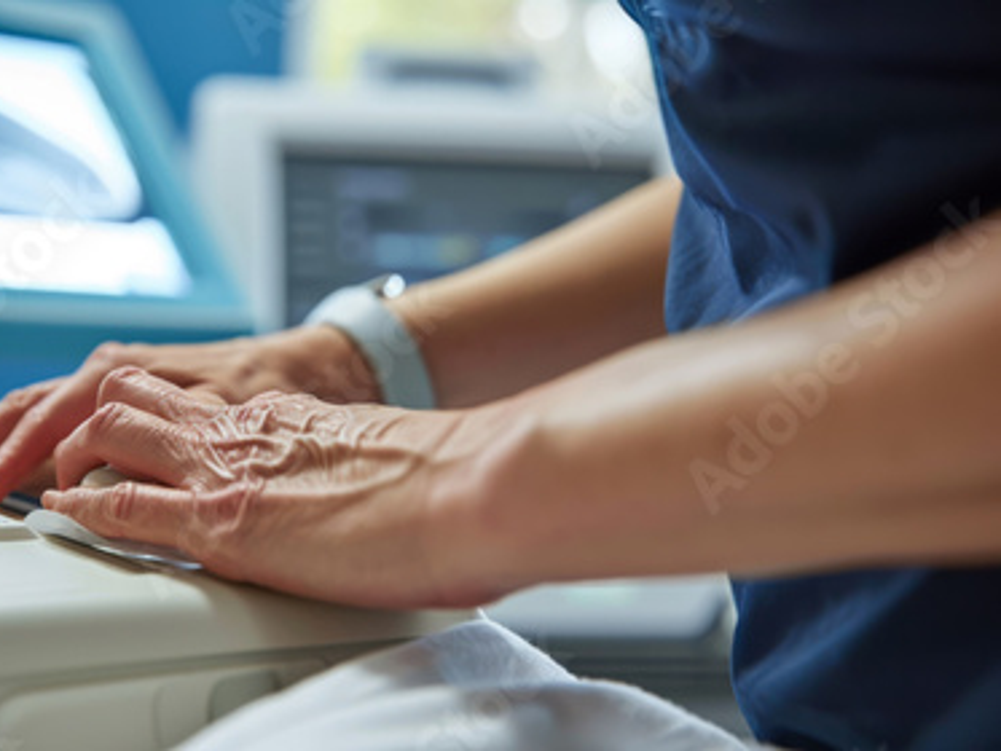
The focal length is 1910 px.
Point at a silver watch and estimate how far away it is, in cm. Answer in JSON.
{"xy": [379, 339], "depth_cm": 84.4}
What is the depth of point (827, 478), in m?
0.579
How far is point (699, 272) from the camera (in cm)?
75.0
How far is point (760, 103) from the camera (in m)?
0.664
